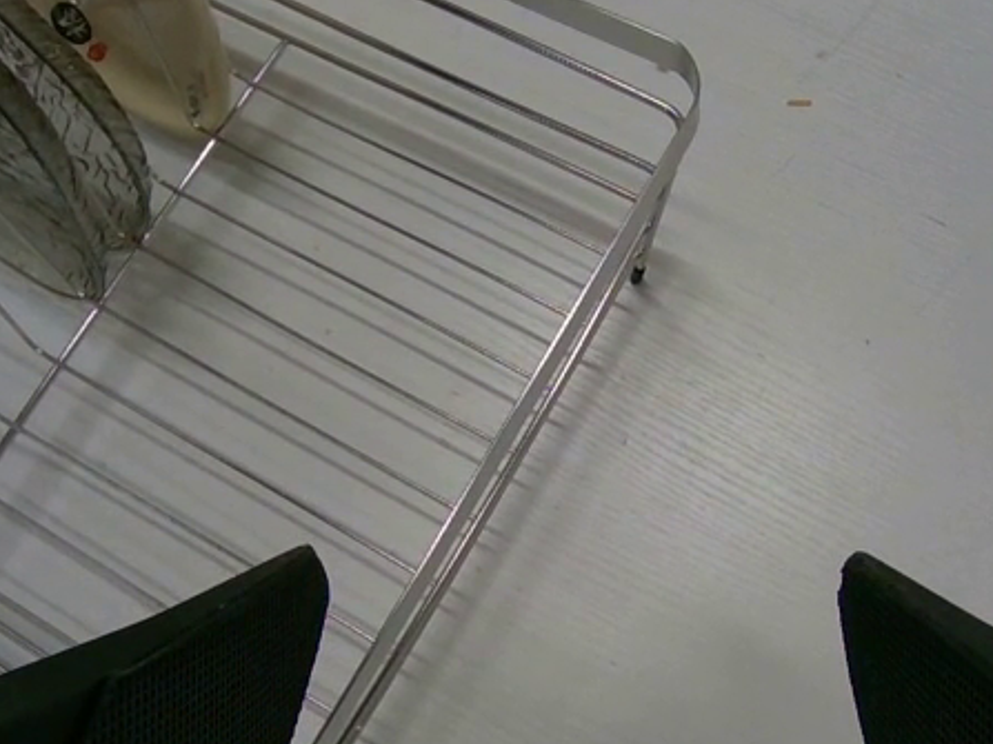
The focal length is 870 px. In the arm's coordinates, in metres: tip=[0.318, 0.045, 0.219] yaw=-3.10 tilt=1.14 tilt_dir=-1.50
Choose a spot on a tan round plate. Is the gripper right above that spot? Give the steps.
Tan round plate: at (118, 7)
Where the gripper would land: (638, 644)
Offset right in the picture ≈ -0.216 m
Offset up in the picture ≈ 0.256 m
Picture right, in the arm's axes = (cos(yaw), sin(yaw)) = (cos(-3.10), sin(-3.10)) = (-0.999, -0.042)
Picture up, in the arm's axes = (-sin(yaw), cos(yaw)) = (0.042, -0.999)
Move = offset right · picture right + offset up · picture up = -0.216 · (-0.999, -0.042) + 0.256 · (0.042, -0.999) = (0.227, -0.247) m
Goal = tip + move = (0.318, 0.045) + (0.227, -0.247) = (0.545, -0.202) m
Length of the move = √(0.227² + (-0.247)²) = 0.335 m
Lined up (within 0.02 m)? 0.335 ≥ 0.02, so no
